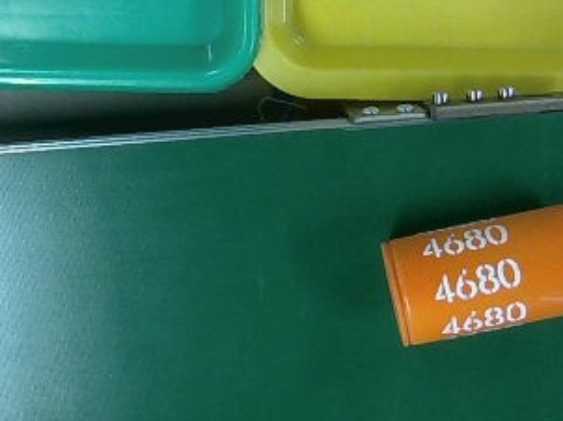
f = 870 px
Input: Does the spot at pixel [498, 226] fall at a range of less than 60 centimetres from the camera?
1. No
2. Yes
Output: 2. Yes
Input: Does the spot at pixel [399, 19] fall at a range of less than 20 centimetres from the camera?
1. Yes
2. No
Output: 2. No
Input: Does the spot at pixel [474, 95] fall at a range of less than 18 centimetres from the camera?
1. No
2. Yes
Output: 1. No
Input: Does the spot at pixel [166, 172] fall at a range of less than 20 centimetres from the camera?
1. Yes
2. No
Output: 2. No
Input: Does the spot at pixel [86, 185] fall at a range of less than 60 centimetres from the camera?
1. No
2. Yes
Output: 2. Yes
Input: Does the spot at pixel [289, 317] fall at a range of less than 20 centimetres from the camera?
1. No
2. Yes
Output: 1. No
